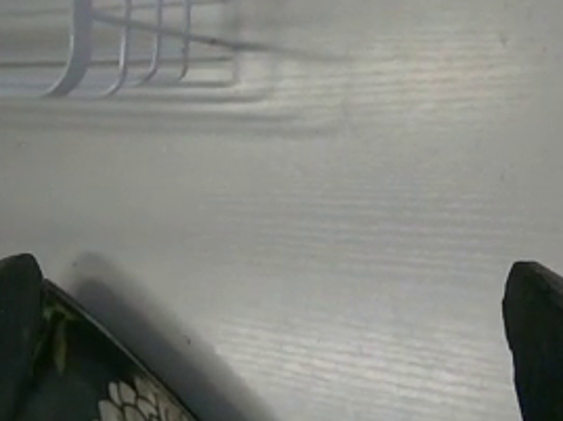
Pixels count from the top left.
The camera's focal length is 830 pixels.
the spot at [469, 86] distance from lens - 34.7 cm
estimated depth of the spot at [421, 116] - 35.8 cm
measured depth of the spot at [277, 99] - 39.3 cm
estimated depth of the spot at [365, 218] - 37.4 cm
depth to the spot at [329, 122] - 38.0 cm
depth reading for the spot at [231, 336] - 41.5 cm
